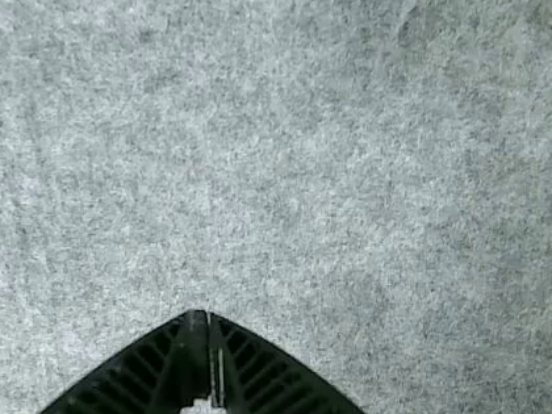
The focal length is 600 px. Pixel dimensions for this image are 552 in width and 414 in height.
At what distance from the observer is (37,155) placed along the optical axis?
0.647ft

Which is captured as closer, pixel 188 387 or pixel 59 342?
pixel 188 387

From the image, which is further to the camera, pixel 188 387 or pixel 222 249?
pixel 222 249

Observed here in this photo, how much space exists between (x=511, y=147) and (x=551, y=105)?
1.7 cm

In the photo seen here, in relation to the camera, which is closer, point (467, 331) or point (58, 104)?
point (58, 104)

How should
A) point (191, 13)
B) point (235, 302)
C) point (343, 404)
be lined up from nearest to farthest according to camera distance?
point (343, 404)
point (191, 13)
point (235, 302)

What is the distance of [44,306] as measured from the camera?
216 mm

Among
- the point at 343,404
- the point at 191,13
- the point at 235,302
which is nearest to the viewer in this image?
the point at 343,404

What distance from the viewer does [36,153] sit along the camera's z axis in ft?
0.646

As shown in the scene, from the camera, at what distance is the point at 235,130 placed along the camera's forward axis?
0.650ft

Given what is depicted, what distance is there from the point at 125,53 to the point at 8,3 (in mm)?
38

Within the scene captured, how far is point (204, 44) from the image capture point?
0.618ft

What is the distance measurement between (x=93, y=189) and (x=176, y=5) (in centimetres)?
6.7

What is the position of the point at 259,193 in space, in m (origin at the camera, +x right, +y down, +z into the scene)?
(-0.006, -0.005, 0.206)

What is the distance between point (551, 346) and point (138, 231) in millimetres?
162

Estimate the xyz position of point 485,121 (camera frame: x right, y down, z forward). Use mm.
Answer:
(68, -28, 202)

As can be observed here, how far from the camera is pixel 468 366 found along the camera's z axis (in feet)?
0.773

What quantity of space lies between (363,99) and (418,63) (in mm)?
20

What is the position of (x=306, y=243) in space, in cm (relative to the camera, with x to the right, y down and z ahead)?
(1.1, 1.3, 21.3)

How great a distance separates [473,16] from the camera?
0.191 metres

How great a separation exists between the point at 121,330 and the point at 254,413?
0.450 feet

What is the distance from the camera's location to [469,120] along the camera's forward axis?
0.202 m

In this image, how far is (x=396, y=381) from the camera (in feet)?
0.775
